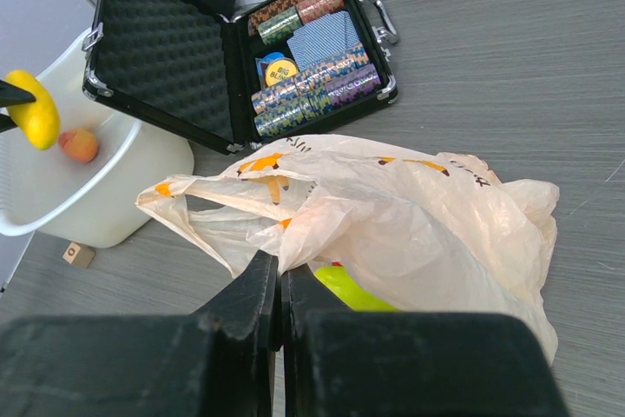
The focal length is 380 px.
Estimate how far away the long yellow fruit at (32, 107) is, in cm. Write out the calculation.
Real size ≈ 6.1 cm
Endpoints: (14, 122), (49, 94)
Size in pixels = sqrt((49 - 14)^2 + (122 - 94)^2) = 45 px
Distance from the camera = focal length * real size / size in pixels = 380 * 6.1 / 45 = 51.5 cm
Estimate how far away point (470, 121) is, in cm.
43.5
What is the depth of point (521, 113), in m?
0.413
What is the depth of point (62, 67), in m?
0.656
